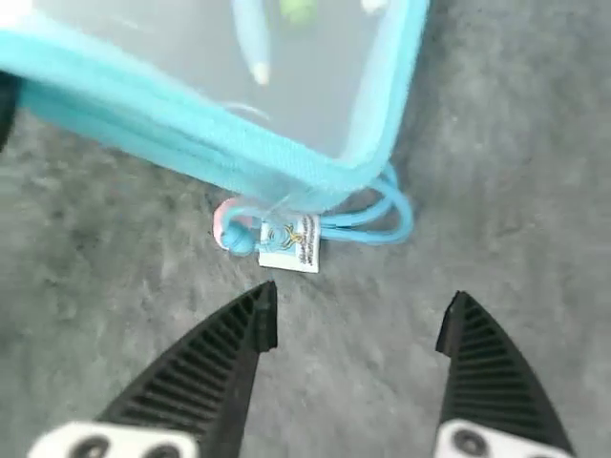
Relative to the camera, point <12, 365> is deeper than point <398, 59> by 6.6 centimeters.
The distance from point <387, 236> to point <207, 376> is 14.5 centimeters.
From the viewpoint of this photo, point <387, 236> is 22.1 centimeters away.
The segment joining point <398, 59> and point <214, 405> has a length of 13.3 centimeters.
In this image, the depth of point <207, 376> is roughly 9.3 centimeters.
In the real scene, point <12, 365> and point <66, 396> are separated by 3.2 centimeters, point to point.
